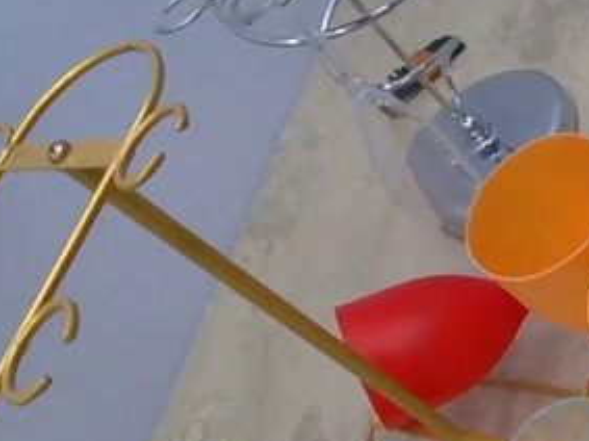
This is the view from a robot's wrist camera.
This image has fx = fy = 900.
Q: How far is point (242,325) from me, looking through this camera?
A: 81.4cm
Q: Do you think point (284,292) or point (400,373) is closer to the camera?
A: Point (400,373)
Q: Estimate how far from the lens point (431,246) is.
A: 70.5cm
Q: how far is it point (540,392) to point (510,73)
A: 29.5cm
